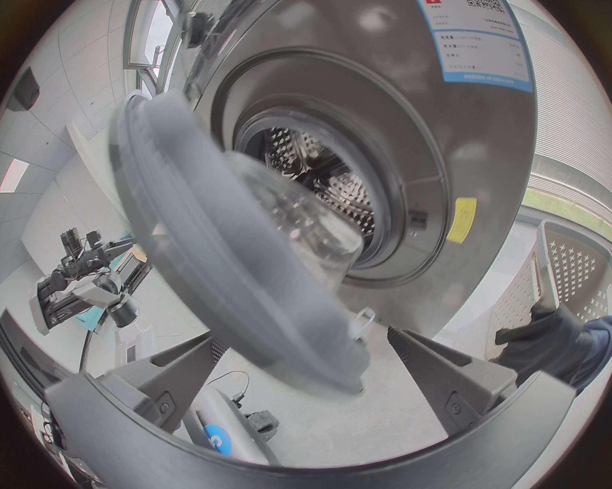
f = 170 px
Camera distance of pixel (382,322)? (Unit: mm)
473
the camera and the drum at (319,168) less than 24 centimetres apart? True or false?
false
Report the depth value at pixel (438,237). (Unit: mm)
157
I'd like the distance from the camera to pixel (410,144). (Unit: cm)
11.3
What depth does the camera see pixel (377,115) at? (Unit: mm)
111
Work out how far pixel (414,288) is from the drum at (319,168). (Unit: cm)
49.3
